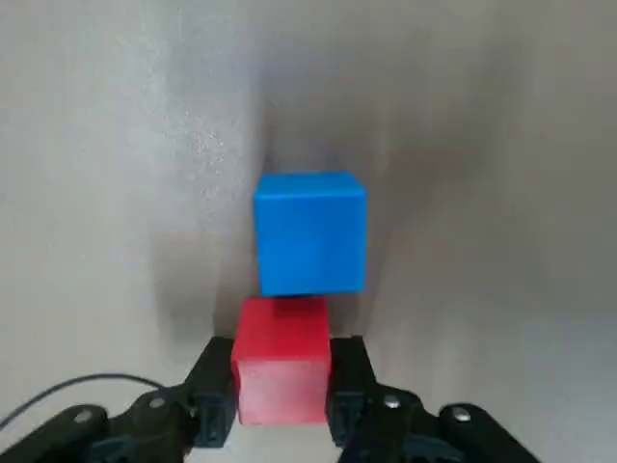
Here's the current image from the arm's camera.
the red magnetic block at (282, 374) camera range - 12.1 cm
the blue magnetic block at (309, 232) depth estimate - 11.8 cm
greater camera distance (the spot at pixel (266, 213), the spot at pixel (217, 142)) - the spot at pixel (217, 142)
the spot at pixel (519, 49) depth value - 13.6 cm
